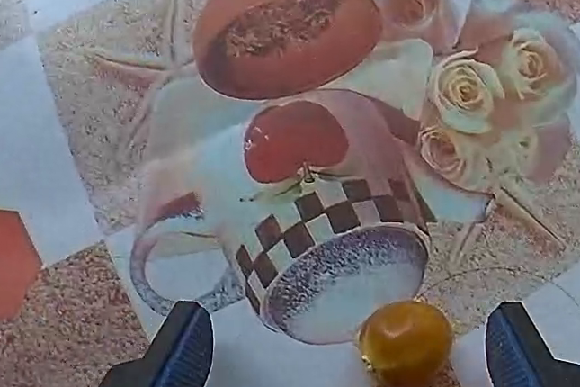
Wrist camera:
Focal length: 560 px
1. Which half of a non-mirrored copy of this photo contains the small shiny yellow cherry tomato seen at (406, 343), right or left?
right
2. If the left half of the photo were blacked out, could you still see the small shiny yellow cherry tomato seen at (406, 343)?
yes
